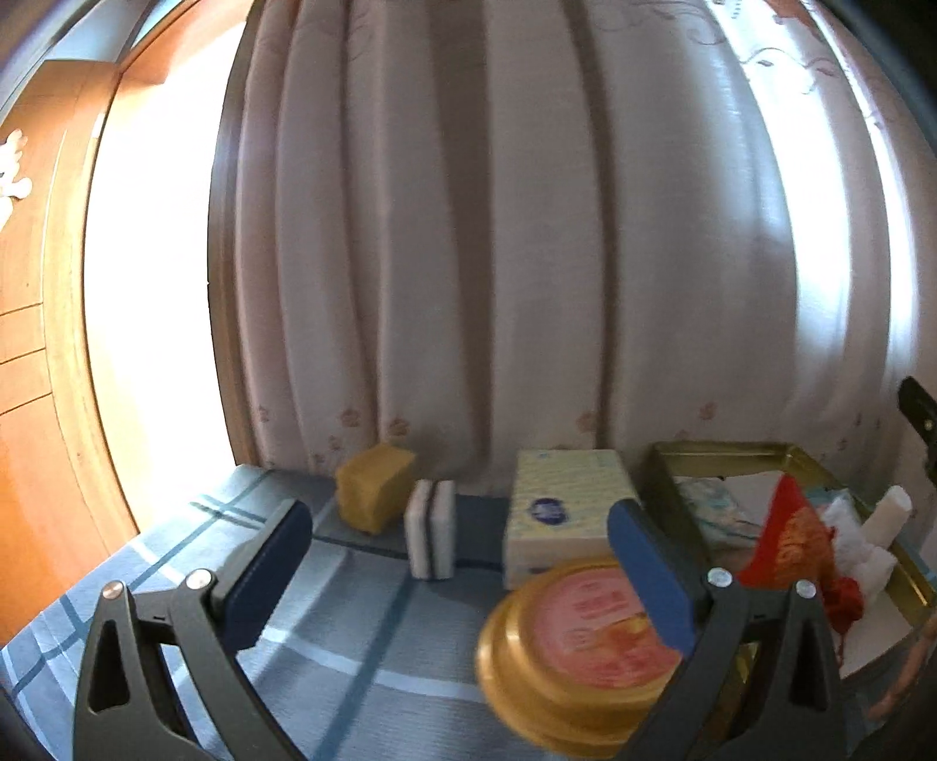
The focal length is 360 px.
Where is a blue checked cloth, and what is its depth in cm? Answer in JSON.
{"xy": [362, 659], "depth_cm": 16.0}
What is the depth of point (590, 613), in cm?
13.6
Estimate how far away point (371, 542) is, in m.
0.266
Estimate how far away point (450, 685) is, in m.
0.145
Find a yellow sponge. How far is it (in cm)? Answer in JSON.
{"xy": [375, 482], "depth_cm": 26.3}
